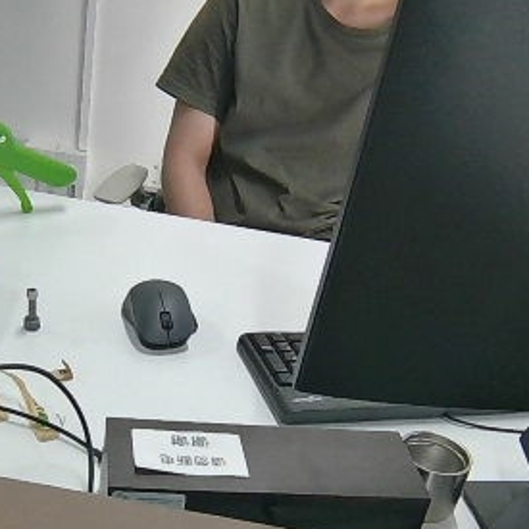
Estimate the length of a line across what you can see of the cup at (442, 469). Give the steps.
True size ≈ 6.4 cm
Opposite edges: (432, 432), (453, 510)
Apparent size = √((453 - 432)² + (510 - 432)²) = 81 px
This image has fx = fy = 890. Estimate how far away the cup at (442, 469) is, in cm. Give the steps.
Depth = focal length × true size / apparent size = 890 × 6.4 / 81 = 70.3 cm
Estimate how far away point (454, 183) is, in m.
0.501
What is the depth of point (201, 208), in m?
1.446
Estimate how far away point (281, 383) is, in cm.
81.7
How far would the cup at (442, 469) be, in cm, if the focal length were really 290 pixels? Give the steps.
Depth = focal length × true size / apparent size = 290 × 6.4 / 81 = 22.9 cm
